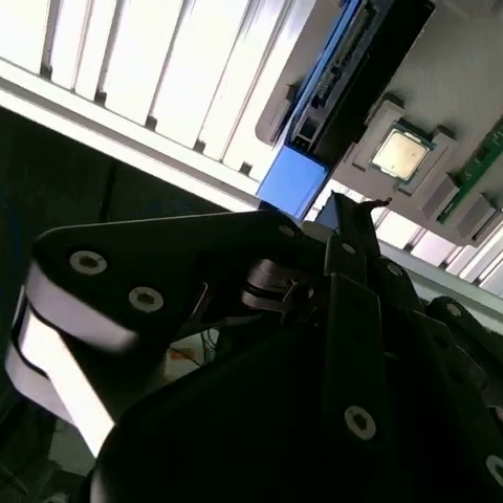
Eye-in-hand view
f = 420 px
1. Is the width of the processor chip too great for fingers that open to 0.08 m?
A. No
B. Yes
A
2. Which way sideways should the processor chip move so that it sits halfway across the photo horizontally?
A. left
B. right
A
